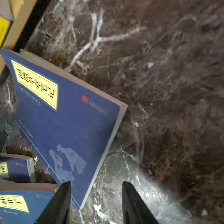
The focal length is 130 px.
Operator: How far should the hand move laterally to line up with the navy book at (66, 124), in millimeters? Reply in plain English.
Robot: I need to move sideways to line up with the navy book at (66, 124), and the move is 32 mm to the left.
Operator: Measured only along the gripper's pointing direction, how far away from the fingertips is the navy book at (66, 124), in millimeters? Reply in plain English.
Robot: Looking down the gripper's axis, the fingertips are behind the navy book at (66, 124) by 62 mm.
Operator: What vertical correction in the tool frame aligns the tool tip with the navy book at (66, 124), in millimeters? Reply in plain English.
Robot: In gripper coordinates, the vertical delta from the gripper's pointing axis to the navy book at (66, 124) is 15 mm up.
